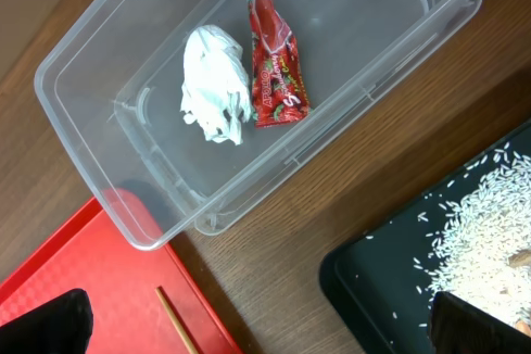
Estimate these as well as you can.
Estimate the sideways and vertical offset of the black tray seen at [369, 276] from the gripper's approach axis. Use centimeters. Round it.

9 cm to the right, 13 cm down.

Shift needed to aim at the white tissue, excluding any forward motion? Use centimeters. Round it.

4 cm to the left, 2 cm up.

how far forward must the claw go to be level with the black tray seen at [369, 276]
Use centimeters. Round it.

Approximately 17 cm.

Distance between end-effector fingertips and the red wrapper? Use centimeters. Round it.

Approximately 24 cm.

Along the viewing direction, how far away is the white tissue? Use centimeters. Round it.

Approximately 32 cm.

